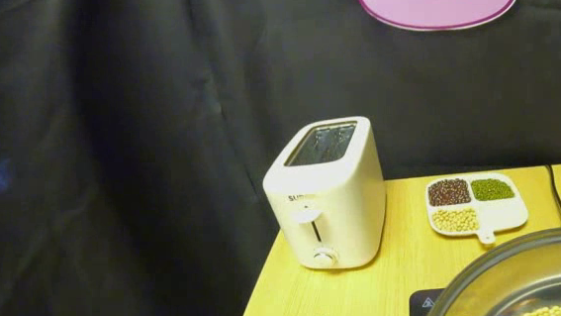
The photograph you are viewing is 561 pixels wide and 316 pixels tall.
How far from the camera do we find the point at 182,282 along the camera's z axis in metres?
0.567

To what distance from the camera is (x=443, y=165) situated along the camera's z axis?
526 millimetres

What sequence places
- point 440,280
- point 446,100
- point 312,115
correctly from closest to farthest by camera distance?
point 440,280 → point 446,100 → point 312,115

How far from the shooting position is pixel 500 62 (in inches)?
15.41

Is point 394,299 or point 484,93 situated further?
point 484,93

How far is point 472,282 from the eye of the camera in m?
0.163

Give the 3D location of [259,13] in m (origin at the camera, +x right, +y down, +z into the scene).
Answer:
(-0.059, -0.288, 0.516)

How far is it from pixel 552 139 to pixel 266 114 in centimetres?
54.0

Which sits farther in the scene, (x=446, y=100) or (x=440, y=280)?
(x=446, y=100)

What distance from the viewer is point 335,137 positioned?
17.99 inches

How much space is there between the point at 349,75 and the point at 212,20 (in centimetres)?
29.5

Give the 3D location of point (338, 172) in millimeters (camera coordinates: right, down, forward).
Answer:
(63, 18, 339)

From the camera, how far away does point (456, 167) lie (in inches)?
20.39

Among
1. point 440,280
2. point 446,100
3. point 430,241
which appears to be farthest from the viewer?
point 446,100

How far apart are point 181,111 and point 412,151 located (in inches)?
17.38

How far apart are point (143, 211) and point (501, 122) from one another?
64.7 centimetres

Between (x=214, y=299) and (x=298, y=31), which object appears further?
(x=214, y=299)

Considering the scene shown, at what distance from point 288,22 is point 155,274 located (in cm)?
54.2

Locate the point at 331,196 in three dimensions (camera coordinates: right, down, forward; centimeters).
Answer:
(5.5, 4.7, 33.8)

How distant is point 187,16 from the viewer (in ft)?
1.775

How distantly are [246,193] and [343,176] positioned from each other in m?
0.390

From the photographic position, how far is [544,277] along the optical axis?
0.167m

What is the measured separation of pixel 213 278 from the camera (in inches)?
25.17
